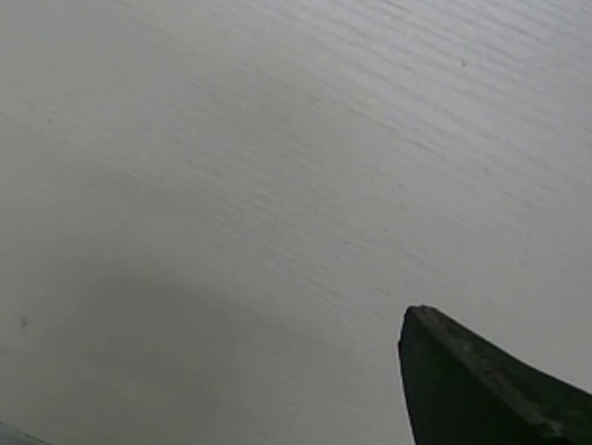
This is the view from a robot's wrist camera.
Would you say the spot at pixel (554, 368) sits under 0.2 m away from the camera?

No.

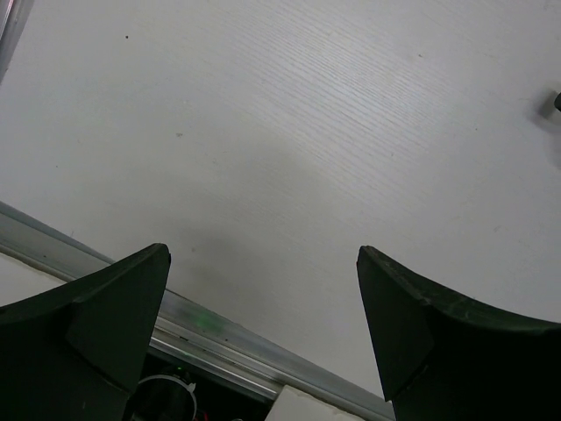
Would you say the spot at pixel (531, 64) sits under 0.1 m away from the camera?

No.

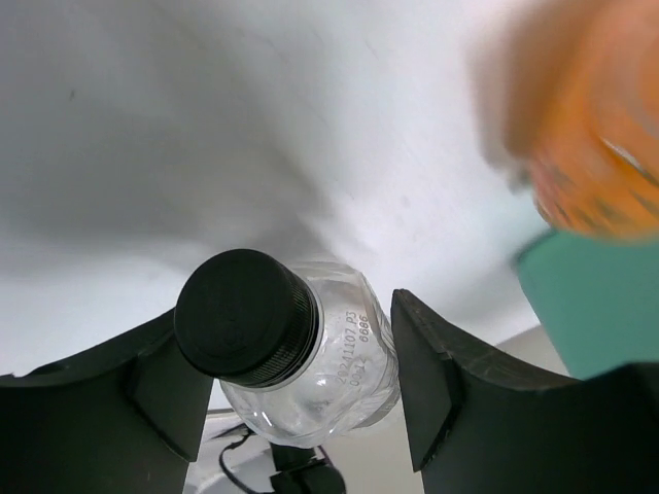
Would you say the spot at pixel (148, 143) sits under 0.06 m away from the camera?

No.

